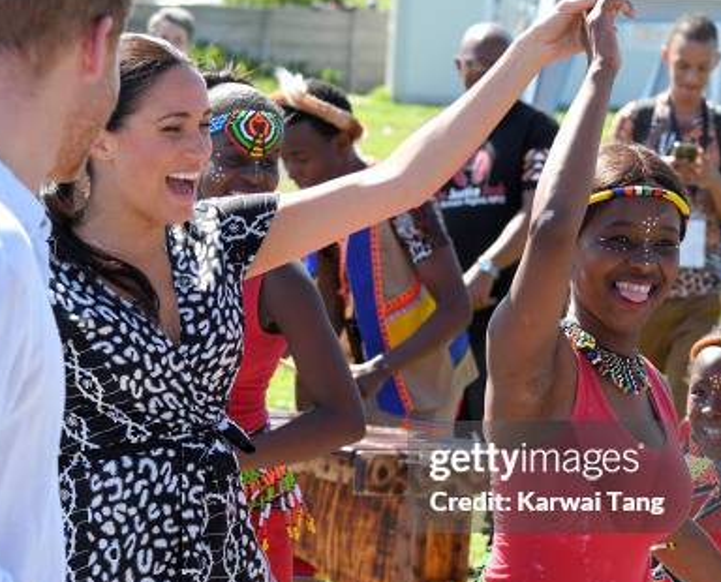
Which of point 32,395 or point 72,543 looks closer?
point 32,395

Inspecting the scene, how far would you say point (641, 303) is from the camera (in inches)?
131

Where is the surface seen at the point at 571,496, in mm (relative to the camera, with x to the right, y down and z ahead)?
(394, 384, 3254)

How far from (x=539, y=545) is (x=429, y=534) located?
4.25 feet

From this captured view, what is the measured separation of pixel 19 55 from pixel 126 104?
105 centimetres

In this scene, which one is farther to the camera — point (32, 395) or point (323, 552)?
point (323, 552)

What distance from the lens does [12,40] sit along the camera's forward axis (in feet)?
6.52

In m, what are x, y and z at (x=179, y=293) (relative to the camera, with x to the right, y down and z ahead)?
(-0.31, 0.00, 2.98)

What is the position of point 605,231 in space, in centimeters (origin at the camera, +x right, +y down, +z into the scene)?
(47, -11, 336)

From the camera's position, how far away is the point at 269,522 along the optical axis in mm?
4080

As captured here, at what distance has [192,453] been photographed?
289 centimetres

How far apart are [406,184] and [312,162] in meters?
2.32

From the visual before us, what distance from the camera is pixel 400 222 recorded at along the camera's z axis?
18.5 feet

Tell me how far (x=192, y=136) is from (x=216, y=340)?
378mm

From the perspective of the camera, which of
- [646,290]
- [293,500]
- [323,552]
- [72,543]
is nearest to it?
[72,543]

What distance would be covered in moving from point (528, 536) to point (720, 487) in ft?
2.79

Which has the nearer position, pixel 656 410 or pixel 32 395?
pixel 32 395

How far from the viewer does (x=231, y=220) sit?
10.1 ft

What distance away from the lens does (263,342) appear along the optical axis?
3.95 m

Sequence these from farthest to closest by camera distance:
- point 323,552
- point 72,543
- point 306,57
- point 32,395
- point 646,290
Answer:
point 306,57 > point 323,552 > point 646,290 > point 72,543 > point 32,395

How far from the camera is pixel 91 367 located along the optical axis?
111 inches

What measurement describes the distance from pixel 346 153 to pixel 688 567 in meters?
2.29

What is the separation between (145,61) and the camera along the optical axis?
9.96 ft
